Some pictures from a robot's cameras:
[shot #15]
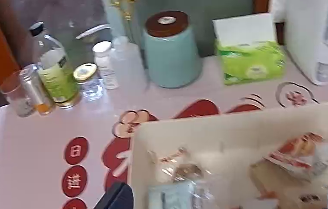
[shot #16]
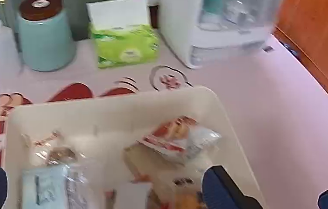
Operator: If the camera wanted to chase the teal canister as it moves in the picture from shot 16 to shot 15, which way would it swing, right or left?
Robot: right
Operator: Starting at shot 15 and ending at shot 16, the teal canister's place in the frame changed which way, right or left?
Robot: left
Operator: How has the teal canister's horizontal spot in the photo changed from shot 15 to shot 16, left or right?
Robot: left
